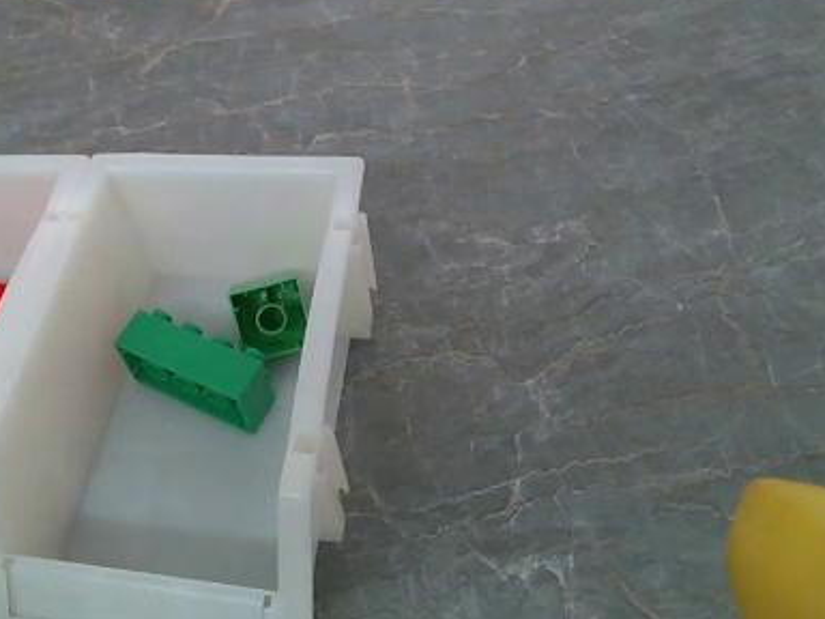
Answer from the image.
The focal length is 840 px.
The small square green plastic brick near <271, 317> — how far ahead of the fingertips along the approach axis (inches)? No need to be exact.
Estimated 9in.
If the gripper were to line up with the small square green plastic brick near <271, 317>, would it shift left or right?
Going by the photo, left.
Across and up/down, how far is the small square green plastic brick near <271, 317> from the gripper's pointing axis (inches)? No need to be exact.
Move 1in to the left and 5in down.
